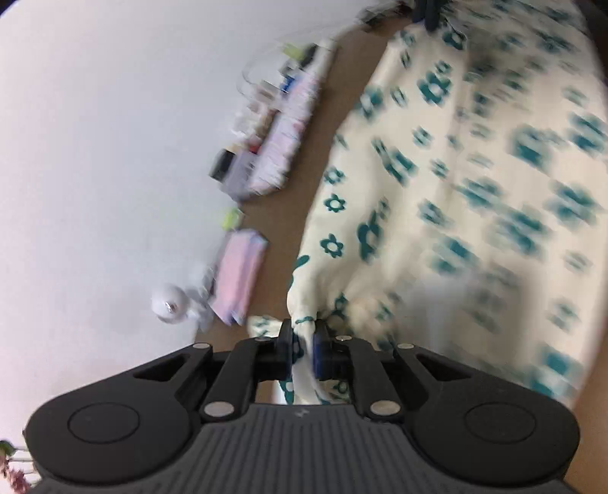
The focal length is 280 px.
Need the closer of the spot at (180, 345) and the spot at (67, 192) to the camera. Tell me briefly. The spot at (67, 192) sits closer.
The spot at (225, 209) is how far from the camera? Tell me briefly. It's roughly 25.0 in from the lens.
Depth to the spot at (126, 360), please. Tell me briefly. Somewhere near 21.4 in.
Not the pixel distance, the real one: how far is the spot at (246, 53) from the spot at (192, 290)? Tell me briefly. Looks like 23.6 in.
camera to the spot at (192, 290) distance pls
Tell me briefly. Maybe 24.1 in.
